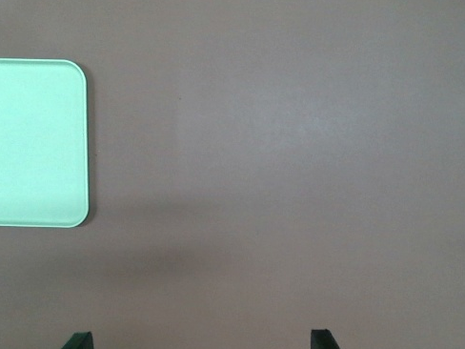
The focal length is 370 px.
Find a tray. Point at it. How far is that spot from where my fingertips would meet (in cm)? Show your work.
Where the fingertips would meet: at (202, 336), depth ≈ 16.4 cm
Tray: at (3, 121), depth ≈ 58.6 cm
Ahead = object depth − fingertip depth = 58.6 − 16.4 = 42.2 cm
Right of the fingertips ≈ -34.8 cm
Down from the fingertips ≈ -18.8 cm
Total distance = √(ahead² + right² + down²) = √(42.2² + (-34.8)² + (-18.8)²) = 57.8 cm
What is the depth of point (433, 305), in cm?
62.4
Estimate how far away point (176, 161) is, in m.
0.597
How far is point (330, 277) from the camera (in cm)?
61.9
